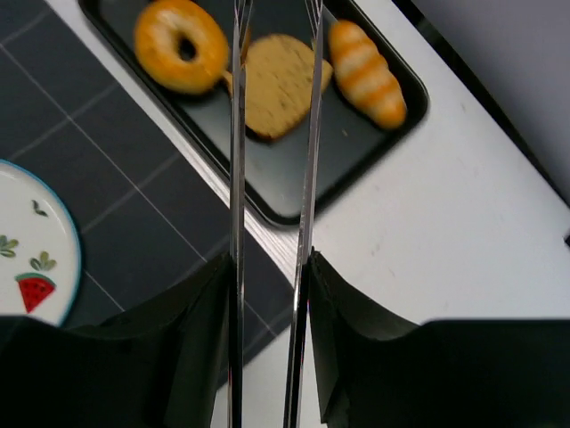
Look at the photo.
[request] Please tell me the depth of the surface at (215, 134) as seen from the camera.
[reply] 14.5 inches.
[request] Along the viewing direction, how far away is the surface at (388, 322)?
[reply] 3.0 inches.
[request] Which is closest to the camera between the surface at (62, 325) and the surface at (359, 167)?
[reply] The surface at (62, 325).
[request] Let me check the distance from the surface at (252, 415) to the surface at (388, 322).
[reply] 12.9 inches.
